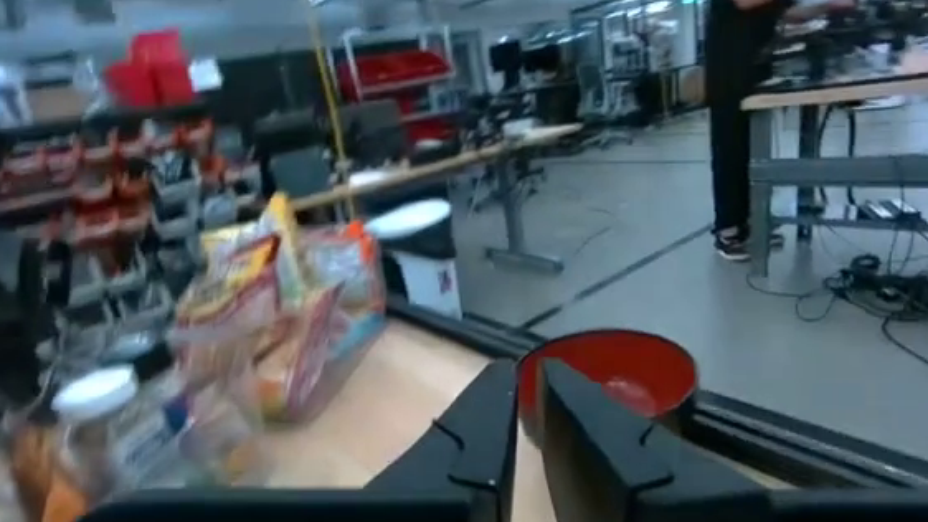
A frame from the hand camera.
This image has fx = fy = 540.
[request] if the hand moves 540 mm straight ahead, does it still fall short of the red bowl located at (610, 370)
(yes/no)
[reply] no
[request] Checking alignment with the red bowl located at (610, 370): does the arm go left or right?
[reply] right
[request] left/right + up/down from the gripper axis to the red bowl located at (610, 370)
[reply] 86 mm right, then 132 mm down
